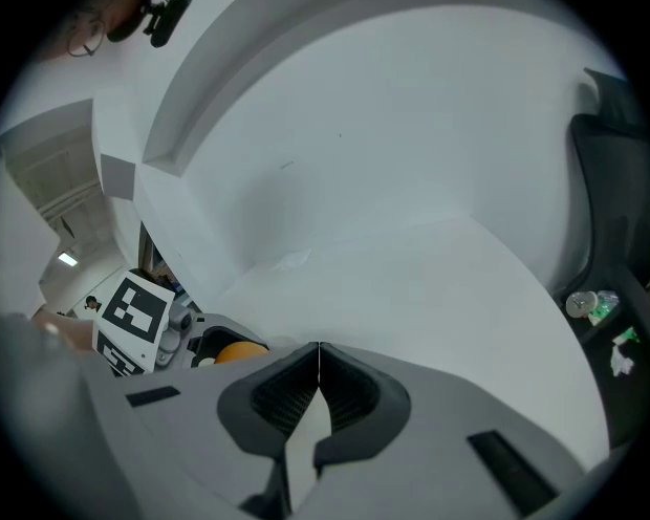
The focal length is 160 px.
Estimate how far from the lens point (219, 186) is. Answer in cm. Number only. 53.8
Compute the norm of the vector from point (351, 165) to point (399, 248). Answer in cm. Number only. 24.2
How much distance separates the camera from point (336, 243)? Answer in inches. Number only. 19.7
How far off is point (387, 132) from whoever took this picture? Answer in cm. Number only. 30.0
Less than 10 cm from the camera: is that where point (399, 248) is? No.
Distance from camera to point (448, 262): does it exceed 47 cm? No.
